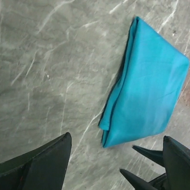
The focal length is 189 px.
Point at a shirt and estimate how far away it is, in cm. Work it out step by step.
Location: (146, 86)
Endpoints: (128, 141), (162, 37)
Span in the image = sqrt((162 - 128)**2 + (141 - 37)**2) = 109 px
Real span ~ 19.8 cm
Distance from the camera = focal length * real span / span in the image = 189 * 19.8 / 109 = 34.3 cm
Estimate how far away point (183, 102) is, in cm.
60.3
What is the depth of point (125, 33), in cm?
27.8
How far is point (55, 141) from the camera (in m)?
0.123
